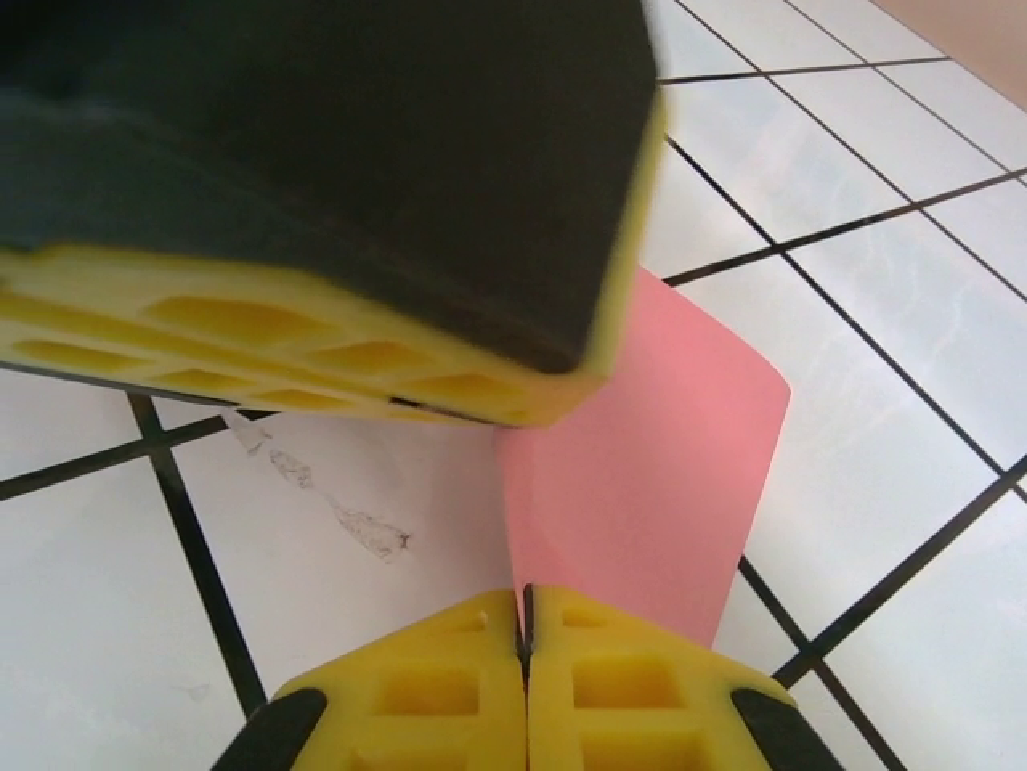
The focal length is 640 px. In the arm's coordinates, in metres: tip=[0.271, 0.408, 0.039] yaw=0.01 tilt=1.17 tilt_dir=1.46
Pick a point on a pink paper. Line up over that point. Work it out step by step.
Pink paper: pixel (633, 497)
Where the gripper would land: (483, 678)
Offset right in the image ≈ 0.032 m
Offset up in the image ≈ 0.040 m
Image right, in the arm's axes = (cos(yaw), sin(yaw)) = (cos(0.01), sin(0.01)) = (1.000, 0.010)
Image up, in the arm's axes = (-sin(yaw), cos(yaw)) = (-0.010, 1.000)
Move = offset right * image right + offset up * image up = 0.032 * (1.000, 0.010) + 0.040 * (-0.010, 1.000) = (0.032, 0.040) m
Goal = tip + move = (0.271, 0.408) + (0.032, 0.040) = (0.303, 0.448) m
Length of the move = sqrt(0.032^2 + 0.040^2) = 0.051 m
Lined up before the move (within 0.02 m)? 0.051 >= 0.02, so no
